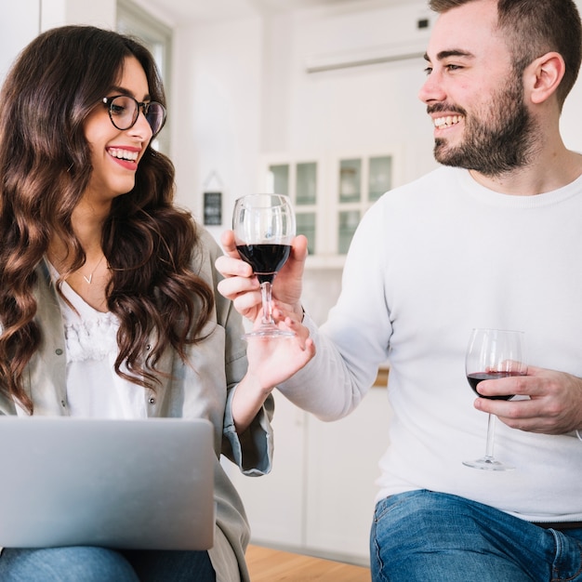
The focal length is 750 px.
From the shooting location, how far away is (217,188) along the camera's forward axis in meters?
4.86

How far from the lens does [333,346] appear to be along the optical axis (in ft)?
5.13

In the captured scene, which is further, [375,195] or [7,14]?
[375,195]

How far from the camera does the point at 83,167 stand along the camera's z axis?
1636mm

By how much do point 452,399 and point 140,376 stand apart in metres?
0.64

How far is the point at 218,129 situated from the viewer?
15.9 ft

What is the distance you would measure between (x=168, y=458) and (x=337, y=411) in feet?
1.91

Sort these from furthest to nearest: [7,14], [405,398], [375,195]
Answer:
1. [375,195]
2. [7,14]
3. [405,398]

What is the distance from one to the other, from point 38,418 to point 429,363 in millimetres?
828

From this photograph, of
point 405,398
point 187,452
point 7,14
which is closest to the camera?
point 187,452

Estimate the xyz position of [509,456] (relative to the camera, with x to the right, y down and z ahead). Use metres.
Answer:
(0.43, 0.32, 1.46)

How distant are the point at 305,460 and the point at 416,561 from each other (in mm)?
2644

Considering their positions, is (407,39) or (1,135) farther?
(407,39)

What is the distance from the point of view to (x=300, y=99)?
4.82 m

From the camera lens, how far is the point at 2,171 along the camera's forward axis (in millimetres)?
1674

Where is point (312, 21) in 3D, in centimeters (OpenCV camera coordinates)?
(14, -169, 472)

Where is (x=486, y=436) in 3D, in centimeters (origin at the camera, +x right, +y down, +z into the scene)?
(38, 28, 146)

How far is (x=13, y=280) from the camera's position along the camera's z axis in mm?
1585

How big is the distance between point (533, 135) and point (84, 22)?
1446 mm

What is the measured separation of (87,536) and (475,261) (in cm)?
92

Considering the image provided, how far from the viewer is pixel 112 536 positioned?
113cm

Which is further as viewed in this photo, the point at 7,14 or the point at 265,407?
the point at 7,14

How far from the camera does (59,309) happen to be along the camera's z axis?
1599 mm
